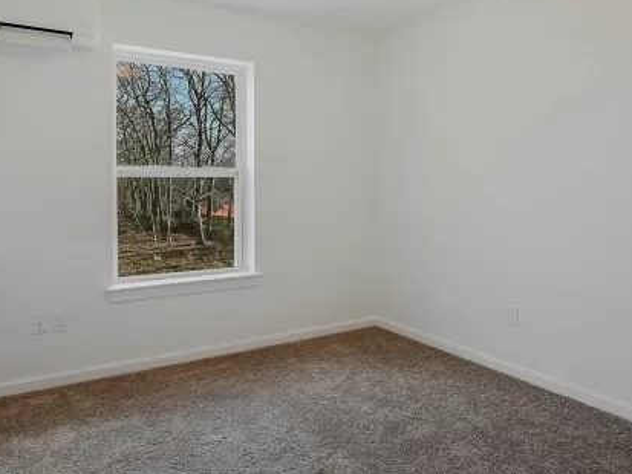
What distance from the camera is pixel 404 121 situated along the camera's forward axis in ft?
13.1

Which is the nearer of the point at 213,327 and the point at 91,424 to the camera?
the point at 91,424

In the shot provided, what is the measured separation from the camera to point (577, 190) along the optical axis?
2949 mm

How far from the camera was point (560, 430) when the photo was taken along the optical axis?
265cm

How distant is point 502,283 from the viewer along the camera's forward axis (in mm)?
3385

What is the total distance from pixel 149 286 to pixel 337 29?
2345 millimetres

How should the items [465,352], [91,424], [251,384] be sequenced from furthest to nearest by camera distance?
[465,352] → [251,384] → [91,424]

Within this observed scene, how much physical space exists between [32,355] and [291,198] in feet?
6.40

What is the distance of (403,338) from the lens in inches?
159

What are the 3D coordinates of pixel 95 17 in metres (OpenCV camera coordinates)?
(-1.20, -1.19, 2.70)

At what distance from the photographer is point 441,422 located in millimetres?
2692

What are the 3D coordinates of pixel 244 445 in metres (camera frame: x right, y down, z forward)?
(-0.33, 0.93, 2.39)

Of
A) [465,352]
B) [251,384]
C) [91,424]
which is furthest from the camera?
[465,352]

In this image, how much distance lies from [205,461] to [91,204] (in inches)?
64.0

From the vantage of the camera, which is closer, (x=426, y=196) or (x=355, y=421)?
(x=355, y=421)

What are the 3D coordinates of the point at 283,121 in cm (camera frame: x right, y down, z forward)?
(-24, -83, 373)

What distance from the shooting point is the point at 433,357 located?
3.66 meters

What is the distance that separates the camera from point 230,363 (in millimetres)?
3437

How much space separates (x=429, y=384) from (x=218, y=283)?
1.47 meters

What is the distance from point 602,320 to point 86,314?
2.85 metres

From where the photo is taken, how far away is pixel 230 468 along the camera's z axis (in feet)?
7.20

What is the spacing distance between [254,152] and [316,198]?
614 millimetres
